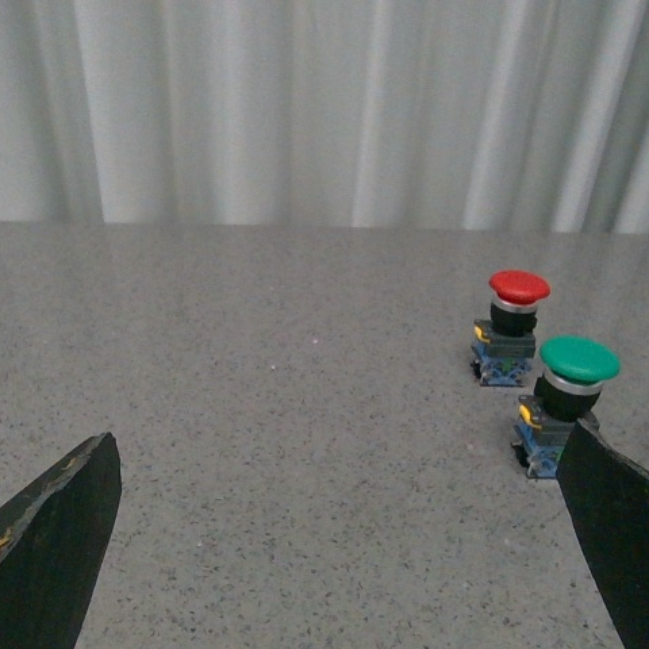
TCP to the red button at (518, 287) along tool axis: 240 mm
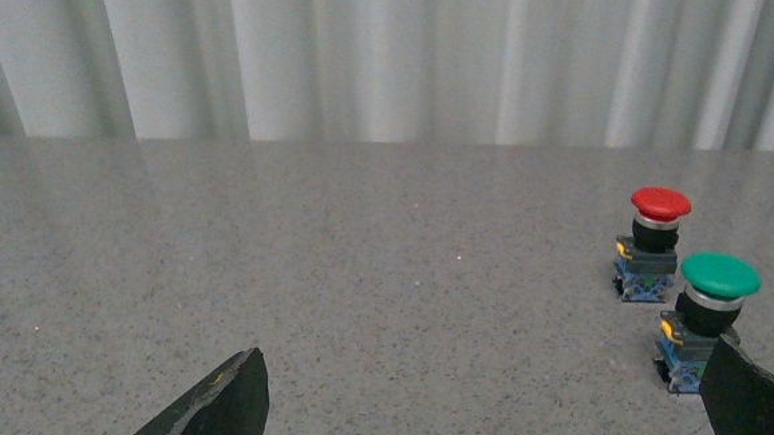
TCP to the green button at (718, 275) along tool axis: 156 mm
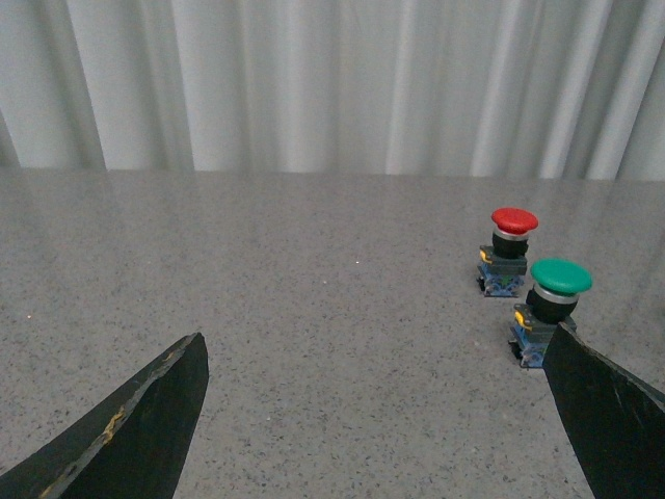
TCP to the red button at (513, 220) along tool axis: 239 mm
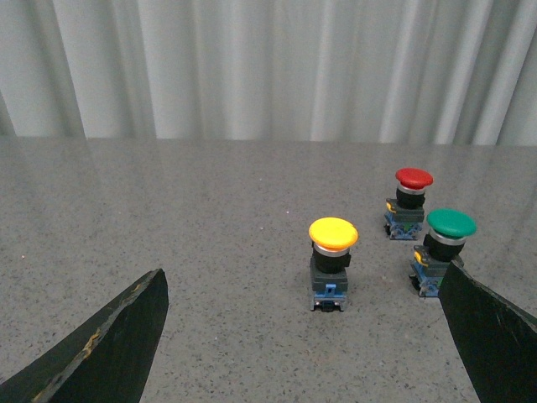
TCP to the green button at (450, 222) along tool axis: 157 mm
